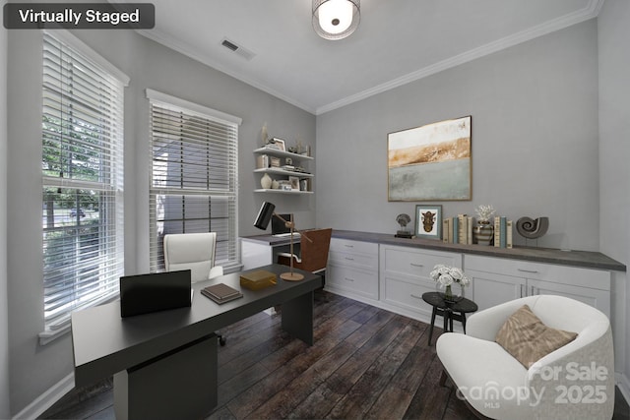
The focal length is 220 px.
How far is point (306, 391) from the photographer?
61.1 inches

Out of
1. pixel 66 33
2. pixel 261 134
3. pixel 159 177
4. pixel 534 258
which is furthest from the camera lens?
pixel 261 134

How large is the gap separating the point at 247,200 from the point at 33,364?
2.29 metres

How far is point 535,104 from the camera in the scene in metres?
2.32

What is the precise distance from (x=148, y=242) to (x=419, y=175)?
3.33 meters

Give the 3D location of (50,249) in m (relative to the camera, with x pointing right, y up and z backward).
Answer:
(-1.78, -0.27, -1.51)

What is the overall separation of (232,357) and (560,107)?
3.86m

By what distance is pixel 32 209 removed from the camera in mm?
1379

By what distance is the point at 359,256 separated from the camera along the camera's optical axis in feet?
10.1

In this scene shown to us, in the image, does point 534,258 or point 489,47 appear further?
point 489,47

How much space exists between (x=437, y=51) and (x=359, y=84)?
1.05 metres

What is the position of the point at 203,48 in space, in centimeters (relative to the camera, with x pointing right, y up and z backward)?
(-129, 187, -259)

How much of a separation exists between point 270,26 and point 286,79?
0.97 metres

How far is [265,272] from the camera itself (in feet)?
5.78

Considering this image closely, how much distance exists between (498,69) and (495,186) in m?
1.31

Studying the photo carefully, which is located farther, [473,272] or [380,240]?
[380,240]

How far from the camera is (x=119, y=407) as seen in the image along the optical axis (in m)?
1.19

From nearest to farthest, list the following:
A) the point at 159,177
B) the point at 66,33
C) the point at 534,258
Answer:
the point at 66,33
the point at 534,258
the point at 159,177

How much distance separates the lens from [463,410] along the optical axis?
142 centimetres

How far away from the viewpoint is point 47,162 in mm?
1481

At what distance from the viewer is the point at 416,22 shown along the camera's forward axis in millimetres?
2180

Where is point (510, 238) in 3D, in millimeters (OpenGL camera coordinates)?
(2003, -293, -2293)

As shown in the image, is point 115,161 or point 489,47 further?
point 489,47
